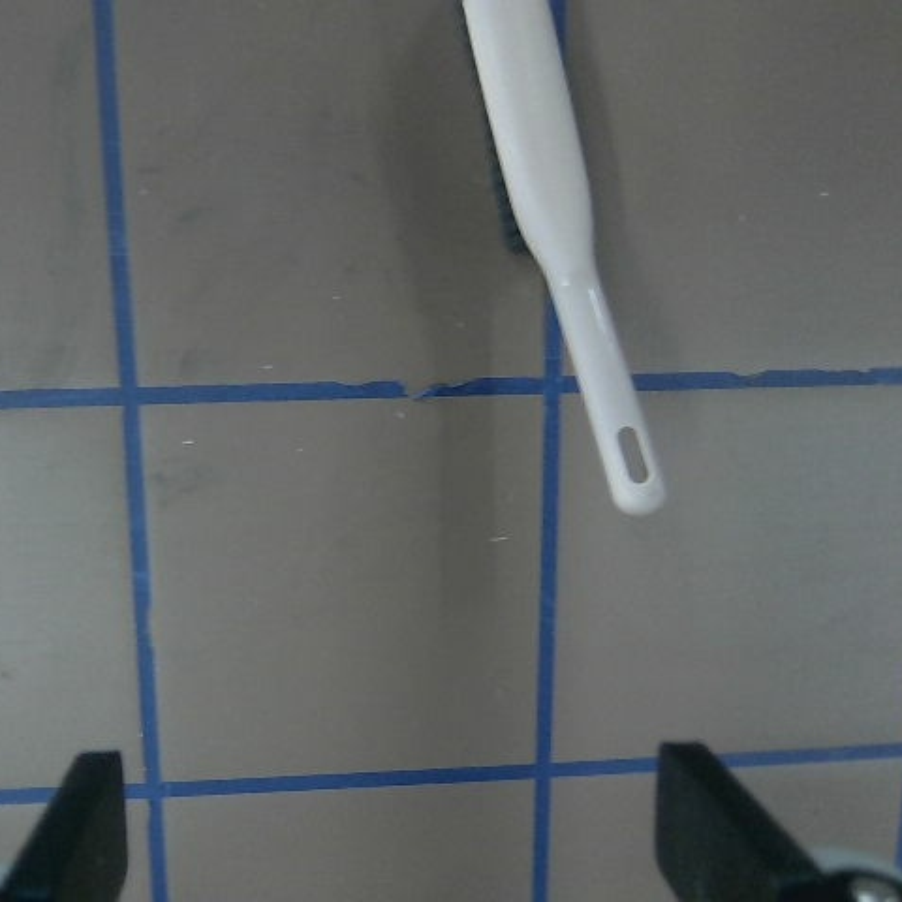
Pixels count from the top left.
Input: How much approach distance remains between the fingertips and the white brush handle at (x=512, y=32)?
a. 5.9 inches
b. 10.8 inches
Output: b.
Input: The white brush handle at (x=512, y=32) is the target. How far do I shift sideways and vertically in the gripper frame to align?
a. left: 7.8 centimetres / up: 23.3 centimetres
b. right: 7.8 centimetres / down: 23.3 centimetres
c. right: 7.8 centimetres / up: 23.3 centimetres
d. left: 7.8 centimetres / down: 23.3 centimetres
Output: c.
